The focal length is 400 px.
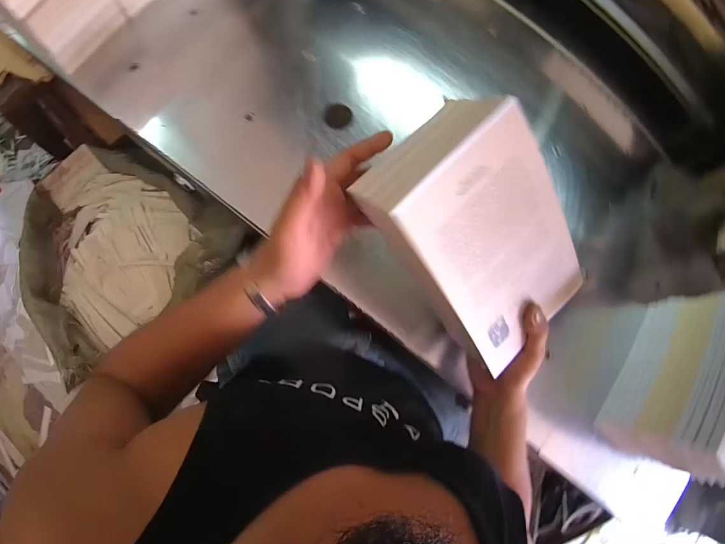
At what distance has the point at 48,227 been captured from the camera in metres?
0.64

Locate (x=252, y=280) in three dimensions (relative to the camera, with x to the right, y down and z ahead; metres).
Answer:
(-0.091, 0.007, 0.321)

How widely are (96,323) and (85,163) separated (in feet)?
1.26

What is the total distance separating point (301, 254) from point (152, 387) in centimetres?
18.9

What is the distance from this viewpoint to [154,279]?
0.65m

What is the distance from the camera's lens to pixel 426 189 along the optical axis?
0.27m

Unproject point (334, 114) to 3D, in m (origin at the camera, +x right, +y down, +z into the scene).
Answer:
(-0.031, -0.206, 0.493)

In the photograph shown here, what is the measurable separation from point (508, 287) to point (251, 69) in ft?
2.40

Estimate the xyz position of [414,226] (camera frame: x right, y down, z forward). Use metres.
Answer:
(0.037, -0.031, 0.273)

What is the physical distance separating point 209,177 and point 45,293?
1.501 ft

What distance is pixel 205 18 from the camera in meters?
0.58

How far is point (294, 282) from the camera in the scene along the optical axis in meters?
0.34

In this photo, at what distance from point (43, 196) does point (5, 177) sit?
28.19 inches

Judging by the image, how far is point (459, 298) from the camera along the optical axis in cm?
31.7

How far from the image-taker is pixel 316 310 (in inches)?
22.31

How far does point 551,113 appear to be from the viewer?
1.824 ft

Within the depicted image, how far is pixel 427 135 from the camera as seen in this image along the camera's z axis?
12.96 inches

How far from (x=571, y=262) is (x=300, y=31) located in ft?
2.34
